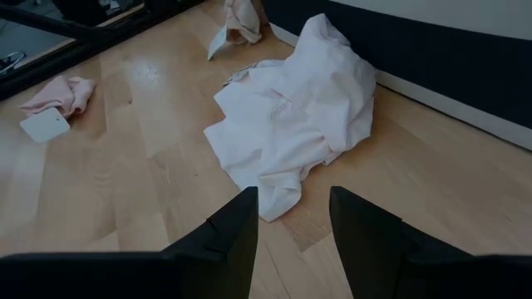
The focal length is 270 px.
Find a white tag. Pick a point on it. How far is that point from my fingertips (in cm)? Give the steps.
Where the fingertips would meet: at (294, 197), depth ≈ 10.9 cm
White tag: at (45, 125), depth ≈ 36.5 cm
Forward = object depth - fingertip depth = 36.5 - 10.9 = 25.6 cm
Right of the fingertips ≈ -31.5 cm
Down from the fingertips ≈ -5.3 cm
Distance = sqrt(forward^2 + right^2 + down^2) = sqrt(25.6^2 + (-31.5)^2 + (-5.3)^2) = 40.9 cm
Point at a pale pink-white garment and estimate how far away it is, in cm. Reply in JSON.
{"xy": [65, 94], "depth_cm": 40.0}
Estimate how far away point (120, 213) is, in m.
0.251
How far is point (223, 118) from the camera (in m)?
0.300
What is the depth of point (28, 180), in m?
0.321
